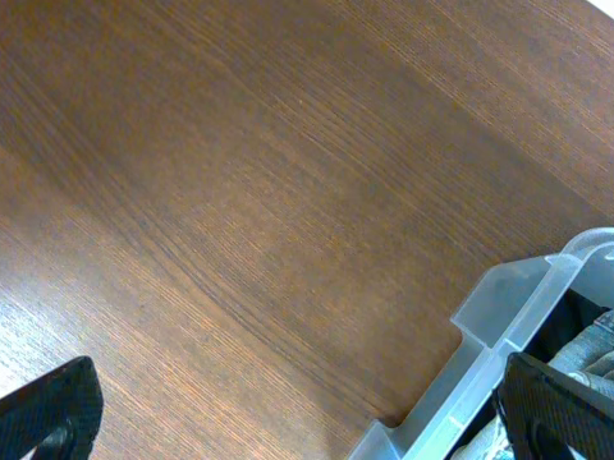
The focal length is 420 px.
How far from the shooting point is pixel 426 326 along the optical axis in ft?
1.15

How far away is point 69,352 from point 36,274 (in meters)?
0.07

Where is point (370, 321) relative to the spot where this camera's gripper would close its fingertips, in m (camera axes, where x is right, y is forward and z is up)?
(0.055, 0.256, -0.043)

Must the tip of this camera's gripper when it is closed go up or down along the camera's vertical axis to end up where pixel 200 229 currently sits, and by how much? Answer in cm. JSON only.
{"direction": "up", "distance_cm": 3.4}

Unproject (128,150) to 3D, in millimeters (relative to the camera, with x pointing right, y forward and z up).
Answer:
(-157, 362, 70)

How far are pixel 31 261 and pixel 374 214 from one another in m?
0.30

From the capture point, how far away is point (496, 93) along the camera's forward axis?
1.196 feet

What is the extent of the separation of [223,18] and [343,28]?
108mm

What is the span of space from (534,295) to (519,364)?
6.40 inches

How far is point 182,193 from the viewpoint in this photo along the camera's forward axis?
360 millimetres

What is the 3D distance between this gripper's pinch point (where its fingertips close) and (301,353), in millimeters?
264

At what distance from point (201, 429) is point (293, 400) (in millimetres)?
81

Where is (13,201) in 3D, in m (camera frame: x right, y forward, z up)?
(-0.258, 0.360, 0.025)

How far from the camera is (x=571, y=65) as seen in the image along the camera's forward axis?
0.37m

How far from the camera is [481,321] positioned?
1.104 feet

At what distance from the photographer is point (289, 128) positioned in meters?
0.36

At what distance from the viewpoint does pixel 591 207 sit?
14.06 inches

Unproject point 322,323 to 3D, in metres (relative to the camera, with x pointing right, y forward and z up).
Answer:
(0.013, 0.351, -0.079)

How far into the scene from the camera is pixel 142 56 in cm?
36.9

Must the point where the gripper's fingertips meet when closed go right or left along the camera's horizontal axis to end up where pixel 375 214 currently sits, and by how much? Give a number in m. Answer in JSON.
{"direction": "right", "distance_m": 0.060}

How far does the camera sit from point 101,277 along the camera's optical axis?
13.97 inches

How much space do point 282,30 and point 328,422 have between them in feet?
1.12
